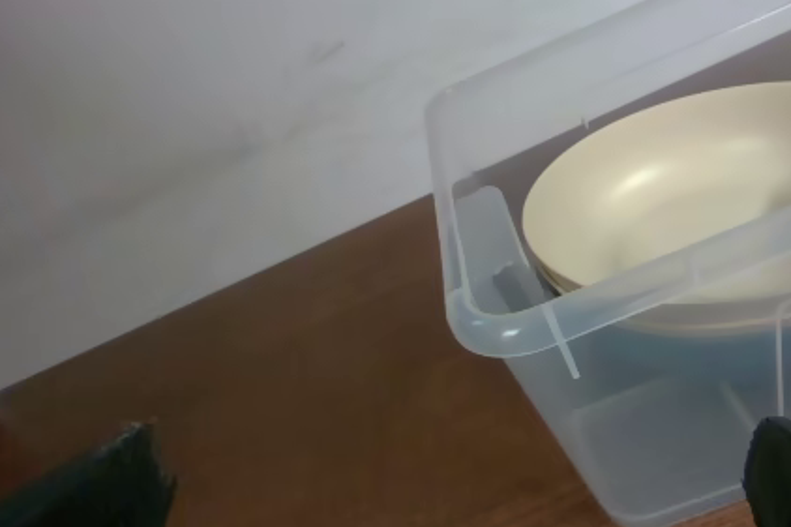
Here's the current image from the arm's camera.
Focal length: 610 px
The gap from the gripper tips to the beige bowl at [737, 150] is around 34.2cm.
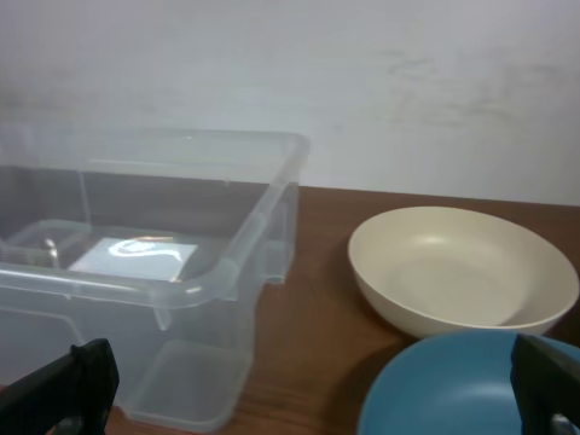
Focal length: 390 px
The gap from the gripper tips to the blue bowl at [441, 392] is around 21.8cm.
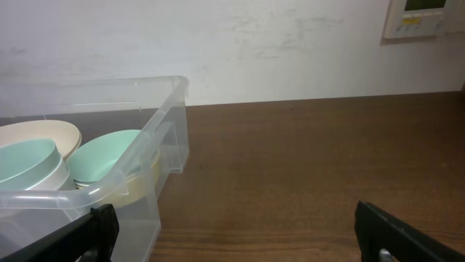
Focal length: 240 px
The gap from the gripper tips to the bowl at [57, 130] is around 43.2cm.
